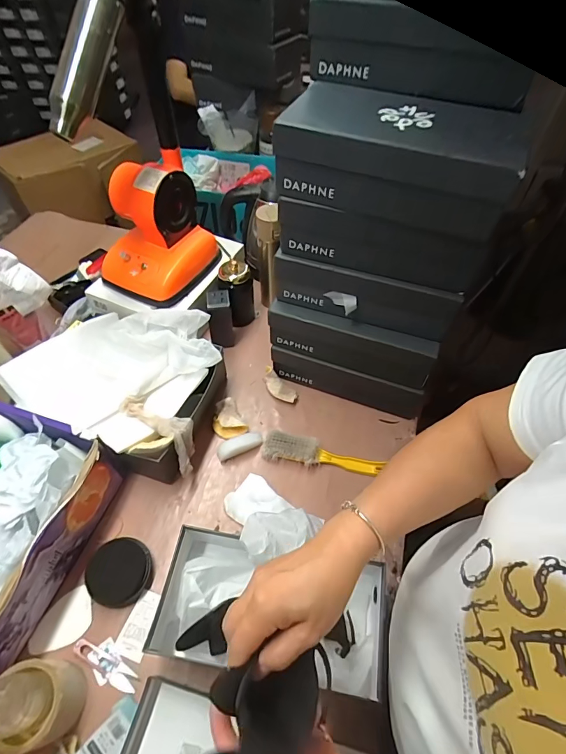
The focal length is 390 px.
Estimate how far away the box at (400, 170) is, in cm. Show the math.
Edges: (272, 138), (520, 180)
Real size ≈ 34.0 cm
Apparent size = sqrt((520 - 272)^2 + (180 - 138)^2) = 252 px
Distance = focal length * real size / apparent size = 390 * 34.0 / 252 = 52.6 cm
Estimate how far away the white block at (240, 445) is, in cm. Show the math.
Edges: (217, 455), (261, 435)
Real size ≈ 9.1 cm
Apparent size = sqrt((261 - 217)^2 + (455 - 435)^2) = 48 px
Distance = focal length * real size / apparent size = 390 * 9.1 / 48 = 73.9 cm
